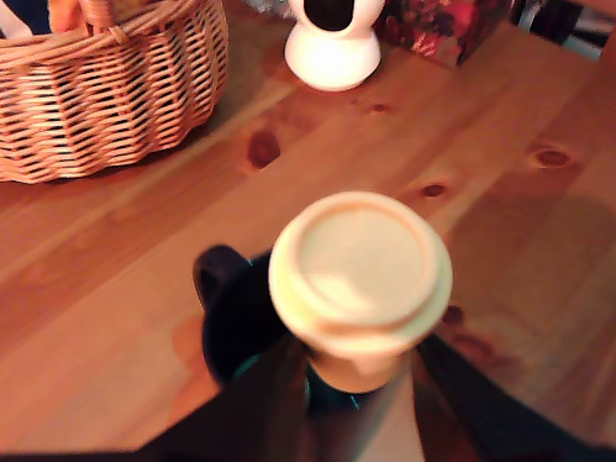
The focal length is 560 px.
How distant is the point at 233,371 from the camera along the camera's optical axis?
0.26m

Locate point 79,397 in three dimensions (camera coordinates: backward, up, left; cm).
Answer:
(-31.4, -9.0, 12.4)

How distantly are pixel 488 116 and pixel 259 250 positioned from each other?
9.23 inches

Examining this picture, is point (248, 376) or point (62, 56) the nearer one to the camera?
point (248, 376)

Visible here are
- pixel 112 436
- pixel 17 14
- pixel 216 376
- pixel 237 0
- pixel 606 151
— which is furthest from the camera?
pixel 237 0

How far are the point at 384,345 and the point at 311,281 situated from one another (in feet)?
0.06

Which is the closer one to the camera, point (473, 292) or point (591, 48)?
point (473, 292)

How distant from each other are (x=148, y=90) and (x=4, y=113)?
0.276 ft

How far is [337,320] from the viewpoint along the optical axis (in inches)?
4.15

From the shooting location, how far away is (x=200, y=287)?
11.79 inches

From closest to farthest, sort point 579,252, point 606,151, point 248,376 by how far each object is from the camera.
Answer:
point 248,376, point 579,252, point 606,151

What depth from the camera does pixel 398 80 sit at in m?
0.50

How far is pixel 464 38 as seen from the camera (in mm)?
487

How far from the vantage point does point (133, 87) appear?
36.0 cm

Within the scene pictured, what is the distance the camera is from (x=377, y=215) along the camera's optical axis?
11.9cm

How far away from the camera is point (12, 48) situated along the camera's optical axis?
0.31 m

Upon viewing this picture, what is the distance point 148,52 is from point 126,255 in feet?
0.43

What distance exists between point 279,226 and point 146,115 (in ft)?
0.38

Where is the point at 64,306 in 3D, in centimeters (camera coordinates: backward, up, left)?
(-34.8, -4.6, 14.7)

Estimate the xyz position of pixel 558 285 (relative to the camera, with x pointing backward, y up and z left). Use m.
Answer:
(-0.365, -0.036, -0.164)

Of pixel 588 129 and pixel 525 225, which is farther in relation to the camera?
pixel 588 129

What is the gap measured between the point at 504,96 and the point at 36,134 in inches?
14.59

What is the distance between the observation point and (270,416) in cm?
9.7
